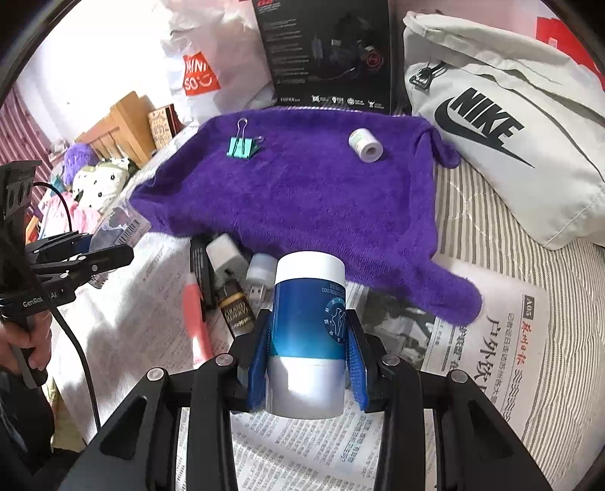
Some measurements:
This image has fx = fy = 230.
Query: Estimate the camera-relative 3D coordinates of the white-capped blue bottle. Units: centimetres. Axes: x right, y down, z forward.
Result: [-0.1, 4.1, 8.1]
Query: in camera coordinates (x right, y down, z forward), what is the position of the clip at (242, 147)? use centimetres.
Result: [-8.6, -14.5, 27.4]
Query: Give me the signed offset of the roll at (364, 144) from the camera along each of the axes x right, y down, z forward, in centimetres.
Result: [6.0, -12.0, 22.1]
